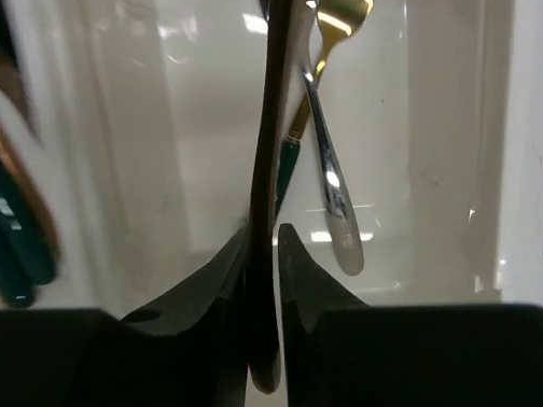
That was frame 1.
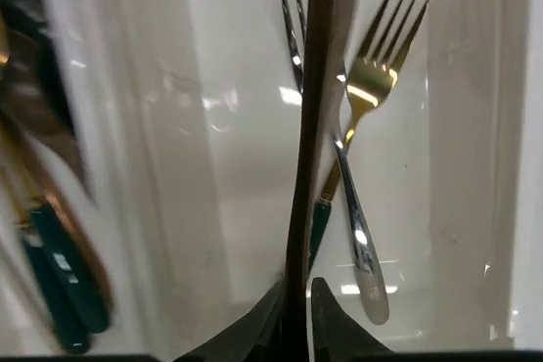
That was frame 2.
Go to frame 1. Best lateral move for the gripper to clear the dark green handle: right.
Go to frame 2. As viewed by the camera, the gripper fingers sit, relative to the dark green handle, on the right.
